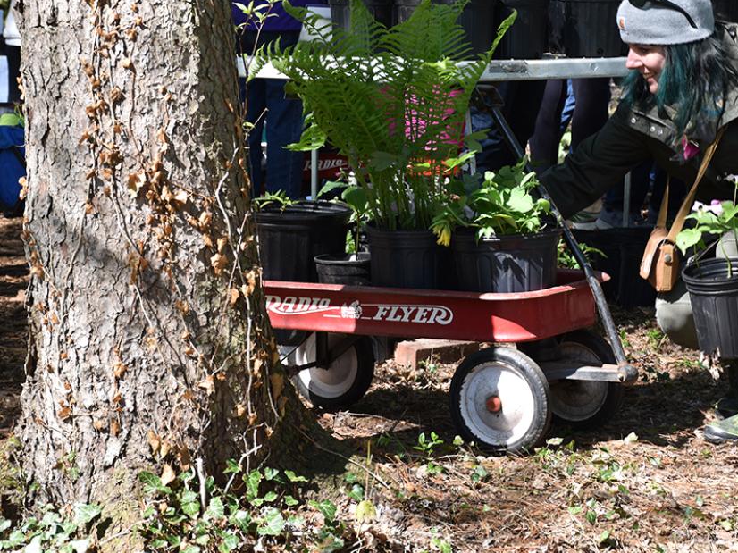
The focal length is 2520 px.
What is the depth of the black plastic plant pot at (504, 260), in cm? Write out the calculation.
Edges: (453, 257), (557, 257)
True size ≈ 33.1 cm
Size in the image = 557 - 453 = 104 px
Distance = focal length × true size / size in the image = 2520 × 33.1 / 104 = 802.0 cm
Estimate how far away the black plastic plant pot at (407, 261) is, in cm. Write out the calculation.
Edges: (369, 257), (439, 258)
True size ≈ 22.7 cm
Size in the image = √((439 - 369)² + (258 - 257)²) = 70 px
Distance = focal length × true size / size in the image = 2520 × 22.7 / 70 = 817.2 cm
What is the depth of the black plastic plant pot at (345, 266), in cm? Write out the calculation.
Edges: (315, 268), (370, 268)
True size ≈ 18.2 cm
Size in the image = 370 - 315 = 55 px
Distance = focal length × true size / size in the image = 2520 × 18.2 / 55 = 833.9 cm
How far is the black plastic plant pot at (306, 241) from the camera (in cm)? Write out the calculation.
Edges: (254, 216), (350, 216)
True size ≈ 32.3 cm
Size in the image = 350 - 254 = 96 px
Distance = focal length × true size / size in the image = 2520 × 32.3 / 96 = 847.9 cm
